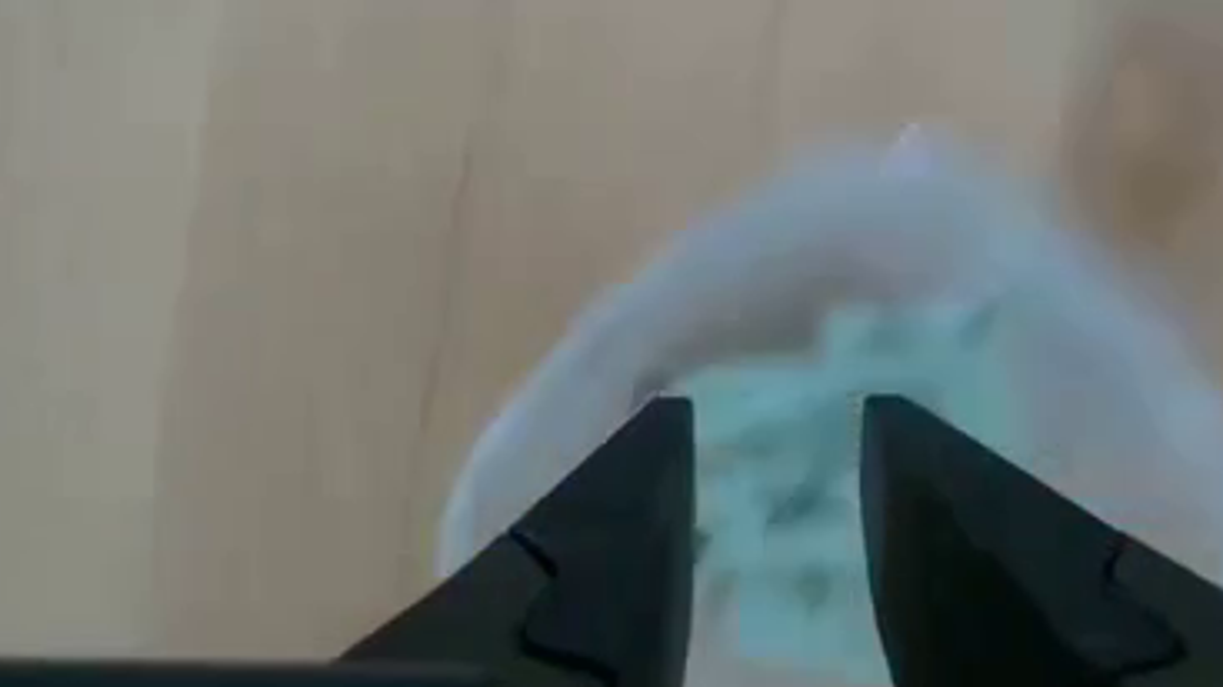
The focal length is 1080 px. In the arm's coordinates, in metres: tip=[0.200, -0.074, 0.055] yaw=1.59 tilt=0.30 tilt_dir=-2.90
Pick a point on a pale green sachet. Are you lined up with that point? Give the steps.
Pale green sachet: pixel (881, 365)
Spot straight below the gripper: (736, 351)
Offset right in the image ≈ 0.022 m
Offset up in the image ≈ -0.001 m
Image right, in the arm's axes = (cos(yaw), sin(yaw)) = (cos(1.59), sin(1.59)) = (-0.019, 1.000)
Image up, in the arm's axes = (-sin(yaw), cos(yaw)) = (-1.000, -0.019)
Move = offset right × image right + offset up × image up = 0.022 × (-0.019, 1.000) + (-0.001) × (-1.000, -0.019) = (0.001, 0.022) m
Target = tip + move = (0.200, -0.074) + (0.001, 0.022) = (0.201, -0.052) m
Distance to move = √(0.001² + 0.022²) = 0.022 m
Lined up (within 0.02 m)? 0.022 ≥ 0.02, so no
